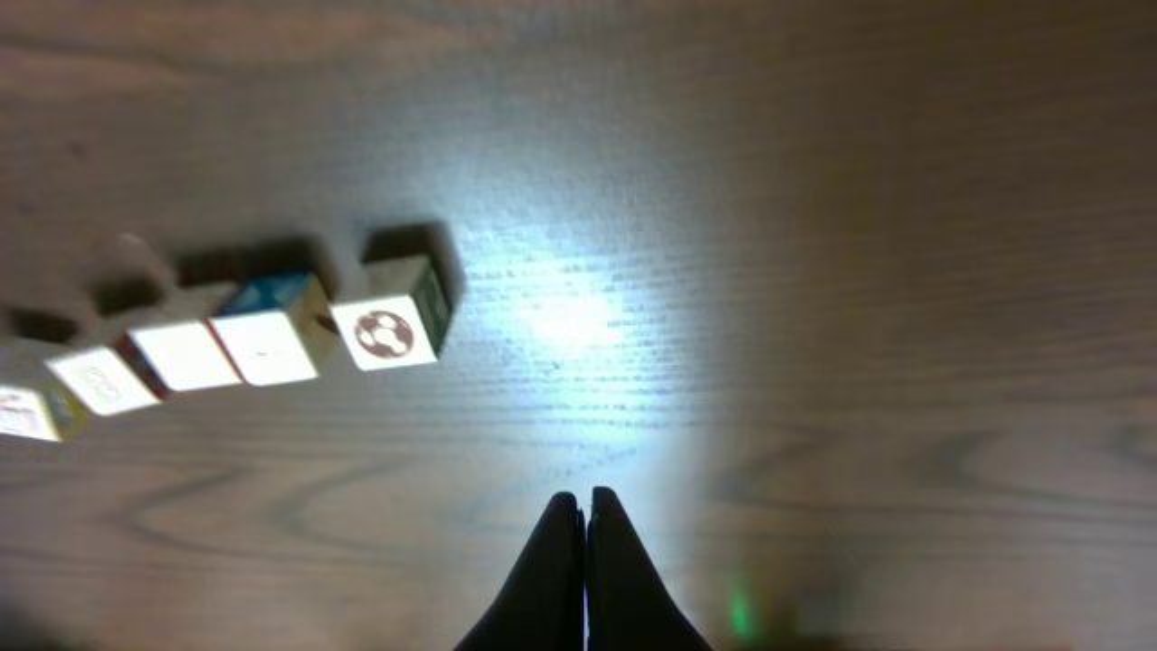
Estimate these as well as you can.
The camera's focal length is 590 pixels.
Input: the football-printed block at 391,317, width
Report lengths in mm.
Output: 41 millimeters
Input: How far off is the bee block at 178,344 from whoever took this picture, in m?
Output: 0.213 meters
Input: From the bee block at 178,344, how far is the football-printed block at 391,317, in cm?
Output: 8.4 centimeters
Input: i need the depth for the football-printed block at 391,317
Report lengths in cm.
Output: 20.2 centimeters
